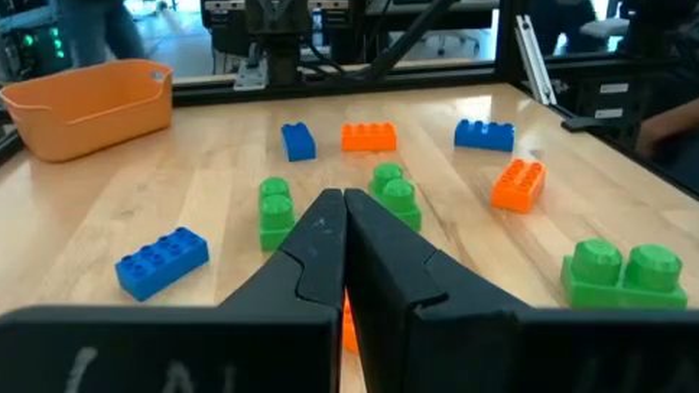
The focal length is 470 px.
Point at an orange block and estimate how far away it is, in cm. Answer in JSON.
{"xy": [517, 188], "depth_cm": 40.9}
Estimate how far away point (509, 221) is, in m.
0.396
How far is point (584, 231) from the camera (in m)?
0.376
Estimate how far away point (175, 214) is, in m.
0.446
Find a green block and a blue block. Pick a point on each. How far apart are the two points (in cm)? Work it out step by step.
Green block: pixel (604, 283), depth ≈ 29.7 cm
Blue block: pixel (152, 269), depth ≈ 34.1 cm
Difference in the image plane ≈ 30.3 cm
Depth difference = 34.1 - 29.7 = 4.4 cm
Straight-line distance = √(difference in the image plane² + depth difference²) = √(30.3² + 4.4²) = 30.6 cm
